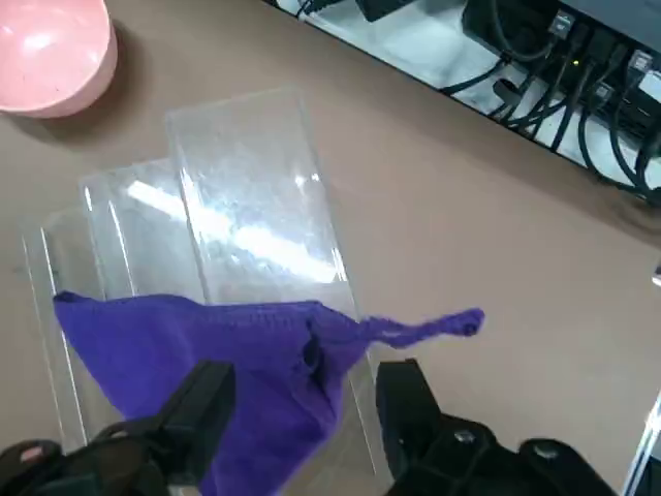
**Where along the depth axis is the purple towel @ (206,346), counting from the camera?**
221 mm

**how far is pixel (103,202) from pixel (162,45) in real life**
160 mm

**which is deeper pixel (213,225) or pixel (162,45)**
Pixel (162,45)

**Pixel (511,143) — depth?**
390 mm

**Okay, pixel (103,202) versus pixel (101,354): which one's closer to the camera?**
Pixel (101,354)

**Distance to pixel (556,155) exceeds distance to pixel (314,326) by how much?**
205 mm

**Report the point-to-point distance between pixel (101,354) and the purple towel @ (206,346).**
83 mm

